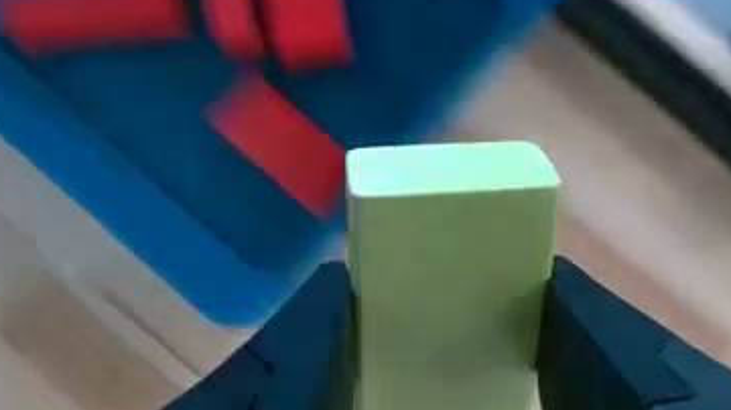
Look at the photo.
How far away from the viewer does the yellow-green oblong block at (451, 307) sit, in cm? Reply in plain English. It's 9.2 centimetres away.
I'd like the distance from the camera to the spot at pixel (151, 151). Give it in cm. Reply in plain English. About 29.9 centimetres from the camera.
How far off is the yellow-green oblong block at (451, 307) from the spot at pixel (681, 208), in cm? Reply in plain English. It's about 25.6 centimetres.
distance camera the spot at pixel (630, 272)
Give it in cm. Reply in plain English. Close to 30.9 centimetres.
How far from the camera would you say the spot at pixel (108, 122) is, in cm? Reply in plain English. It's about 29.7 centimetres away.
